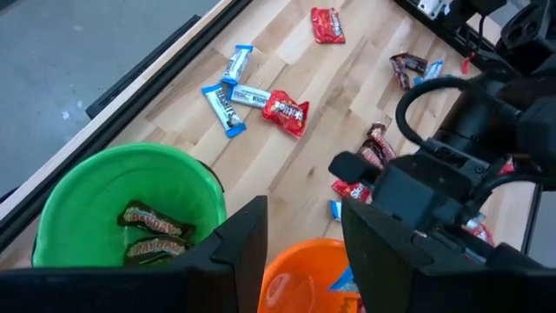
Is the green basket @ (78, 191) positioned less than 40 cm from the arm's fingertips? Yes or no?
Yes
